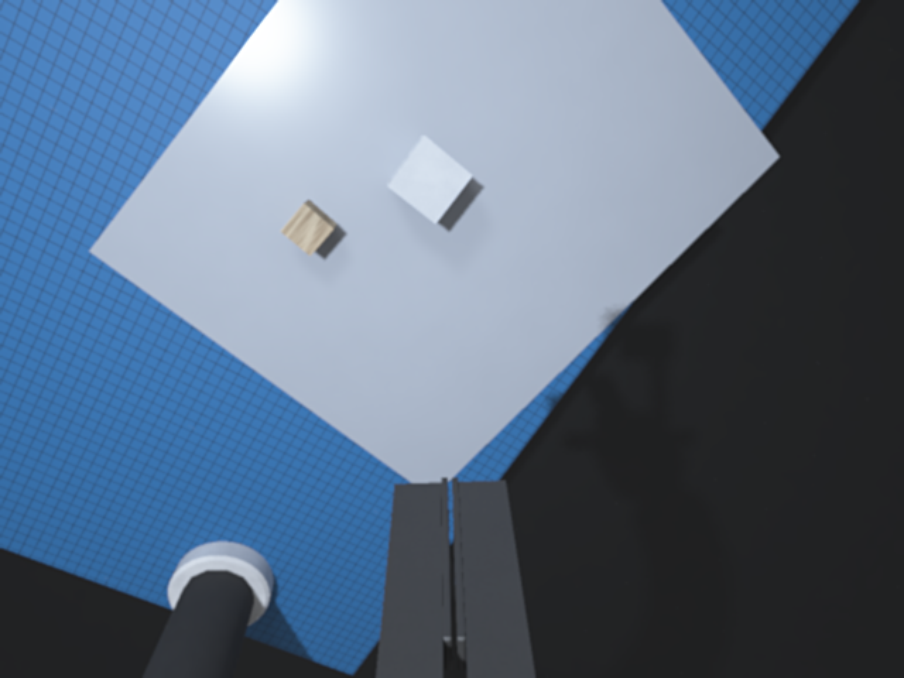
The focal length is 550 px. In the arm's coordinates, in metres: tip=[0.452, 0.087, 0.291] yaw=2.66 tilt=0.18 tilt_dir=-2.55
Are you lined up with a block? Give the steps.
Block: pixel (428, 180)
Where the gripper would land: (408, 248)
Error right in the picture ≈ 0.016 m
Error up in the picture ≈ 0.054 m
Picture right, in the arm's axes = (cos(yaw), sin(yaw)) = (cos(2.66), sin(2.66)) = (-0.886, 0.463)
Picture up, in the arm's axes = (-sin(yaw), cos(yaw)) = (-0.463, -0.886)
Move = error right * picture right + error up * picture up = 0.016 * (-0.886, 0.463) + 0.054 * (-0.463, -0.886) = (-0.039, -0.040) m
New position = tip + move = (0.452, 0.087) + (-0.039, -0.040) = (0.413, 0.047) m
Length of the move = sqrt((-0.039)^2 + (-0.040)^2) = 0.056 m
Lined up (within 0.02 m)? 0.056 >= 0.02, so no
